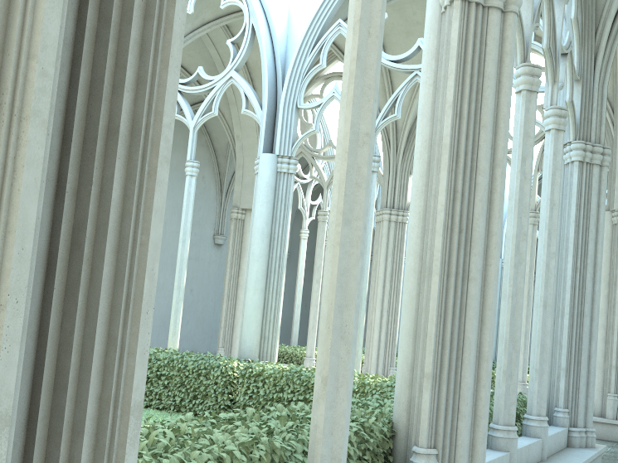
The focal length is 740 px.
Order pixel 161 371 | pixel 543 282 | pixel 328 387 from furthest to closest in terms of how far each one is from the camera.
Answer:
pixel 161 371 > pixel 543 282 > pixel 328 387

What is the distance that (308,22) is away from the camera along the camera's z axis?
11.5m

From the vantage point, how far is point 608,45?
931 cm

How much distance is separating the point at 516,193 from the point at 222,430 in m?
3.56

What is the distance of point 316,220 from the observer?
29.0 meters

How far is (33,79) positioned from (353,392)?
7971 millimetres

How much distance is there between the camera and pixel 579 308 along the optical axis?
8.82 m

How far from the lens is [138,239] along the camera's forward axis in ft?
6.38

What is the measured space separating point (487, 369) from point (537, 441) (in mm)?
2827

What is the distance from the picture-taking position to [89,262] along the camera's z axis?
6.32ft

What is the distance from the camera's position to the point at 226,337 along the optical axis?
55.4 feet

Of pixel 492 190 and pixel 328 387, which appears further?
pixel 492 190

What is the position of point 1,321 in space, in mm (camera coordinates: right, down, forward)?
(-653, 192, 1569)

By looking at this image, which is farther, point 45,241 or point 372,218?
point 372,218

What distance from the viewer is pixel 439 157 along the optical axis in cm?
498

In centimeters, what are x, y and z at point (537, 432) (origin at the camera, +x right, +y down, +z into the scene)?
(232, 205, 736)

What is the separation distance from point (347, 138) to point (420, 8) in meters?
11.1

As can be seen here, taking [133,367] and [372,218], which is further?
[372,218]

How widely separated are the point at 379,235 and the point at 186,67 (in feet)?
20.1

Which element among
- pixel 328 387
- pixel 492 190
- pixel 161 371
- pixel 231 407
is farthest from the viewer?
pixel 161 371

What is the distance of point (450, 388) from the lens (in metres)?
4.77

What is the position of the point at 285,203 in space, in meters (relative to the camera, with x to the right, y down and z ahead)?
(-0.36, -0.43, 11.37)

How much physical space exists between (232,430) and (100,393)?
2.27m
